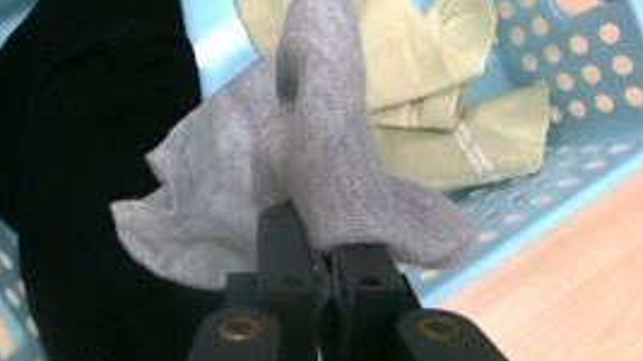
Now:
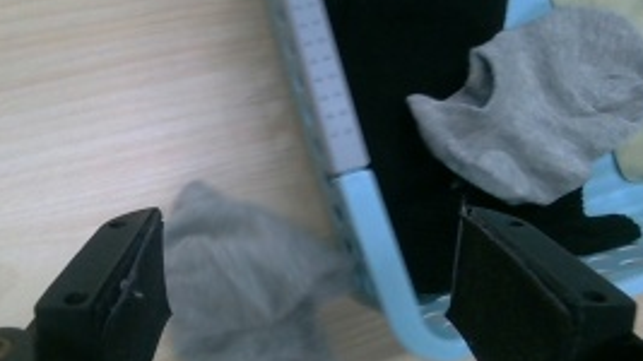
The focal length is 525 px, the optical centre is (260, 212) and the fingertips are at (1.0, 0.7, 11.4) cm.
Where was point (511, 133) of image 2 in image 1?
[217, 217]
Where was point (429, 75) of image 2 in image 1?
[130, 175]
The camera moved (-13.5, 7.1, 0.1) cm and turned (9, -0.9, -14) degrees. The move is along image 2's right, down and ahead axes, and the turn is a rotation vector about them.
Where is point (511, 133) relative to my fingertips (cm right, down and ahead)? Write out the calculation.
In image 1: (217, 217)
Lens distortion: small
With the camera's turn undone = (217, 217) rotated by (-9, 0.9, 14) degrees = (215, 290)
Disparity in x = 215 − 511 = -296 px
Pixels from centre = 215 − 260 = -45 px
Depth = (focal length × move right − pixels from centre × move ahead) ÷ disparity = (525 × (-13.5) − (-45) × 0.1) ÷ (-296) = (-7087.5 − (-4.5)) ÷ (-296) = -7083 ÷ (-296) = 23.9 cm
Right of the camera = (x − centre x) × depth ÷ focal length = (511 − 260) × 23.9 ÷ 525 = 11.4 cm
Down from the camera = (y − centre y) × depth ÷ focal length = (133 − 212) × 23.9 ÷ 525 = -3.6 cm
From the fingertips = (right, down, depth) − fingertips = (11.4, -3.6, 23.9) − (1.0, 0.7, 11.4) = (10.4, -4.3, 12.5) cm
Between the fingers? no
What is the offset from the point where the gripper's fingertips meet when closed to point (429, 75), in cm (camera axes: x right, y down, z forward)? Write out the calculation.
In image 1: (130, 175)
Lens distortion: small
With the camera's turn undone = (130, 175) rotated by (-9, 0.9, 14) degrees = (142, 228)
Disparity in x = 142 − 429 = -287 px
Pixels from centre = 142 − 260 = -118 px
Depth = (focal length × move right − pixels from centre × move ahead) ÷ disparity = (525 × (-13.5) − (-118) × 0.1) ÷ (-287) = (-7087.5 − (-11.8)) ÷ (-287) = -7075.7 ÷ (-287) = 24.7 cm
Right of the camera = (x − centre x) × depth ÷ focal length = (429 − 260) × 24.7 ÷ 525 = 8.0 cm
Down from the camera = (y − centre y) × depth ÷ focal length = (75 − 212) × 24.7 ÷ 525 = -6.4 cm
From the fingertips = (right, down, depth) − fingertips = (8.0, -6.4, 24.7) − (1.0, 0.7, 11.4) = (7.0, -7.1, 13.3) cm
Between the fingers? no
